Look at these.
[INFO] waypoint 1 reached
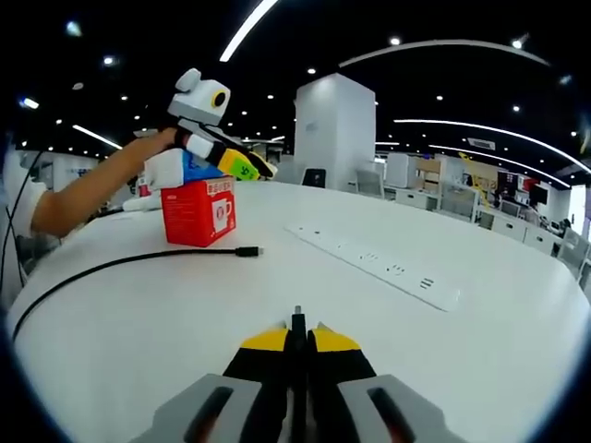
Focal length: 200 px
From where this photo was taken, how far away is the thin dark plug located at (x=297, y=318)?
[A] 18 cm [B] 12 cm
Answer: [B] 12 cm
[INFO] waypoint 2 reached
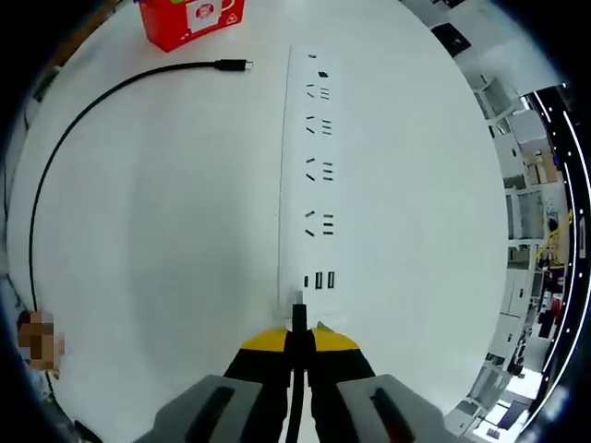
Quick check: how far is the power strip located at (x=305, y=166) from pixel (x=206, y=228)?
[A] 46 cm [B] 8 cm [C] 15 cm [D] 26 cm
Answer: [B] 8 cm
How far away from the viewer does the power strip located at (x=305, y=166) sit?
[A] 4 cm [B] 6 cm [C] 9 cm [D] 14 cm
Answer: [D] 14 cm
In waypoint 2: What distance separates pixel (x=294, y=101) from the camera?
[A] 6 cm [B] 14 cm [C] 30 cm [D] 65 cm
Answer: [B] 14 cm
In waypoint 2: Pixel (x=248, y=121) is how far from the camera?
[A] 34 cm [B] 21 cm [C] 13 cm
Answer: [C] 13 cm
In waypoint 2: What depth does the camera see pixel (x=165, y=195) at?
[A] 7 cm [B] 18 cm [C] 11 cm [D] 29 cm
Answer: [C] 11 cm
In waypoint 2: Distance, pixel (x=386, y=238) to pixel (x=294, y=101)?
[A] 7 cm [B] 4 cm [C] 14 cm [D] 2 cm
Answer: [C] 14 cm
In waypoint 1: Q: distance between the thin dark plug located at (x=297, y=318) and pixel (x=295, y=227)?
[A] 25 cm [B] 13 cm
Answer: [A] 25 cm
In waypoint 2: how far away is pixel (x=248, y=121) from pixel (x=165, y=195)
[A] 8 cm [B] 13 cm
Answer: [A] 8 cm
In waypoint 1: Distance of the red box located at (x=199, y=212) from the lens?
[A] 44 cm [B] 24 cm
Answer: [B] 24 cm
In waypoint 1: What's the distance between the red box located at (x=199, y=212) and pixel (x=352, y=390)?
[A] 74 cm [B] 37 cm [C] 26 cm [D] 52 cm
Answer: [C] 26 cm
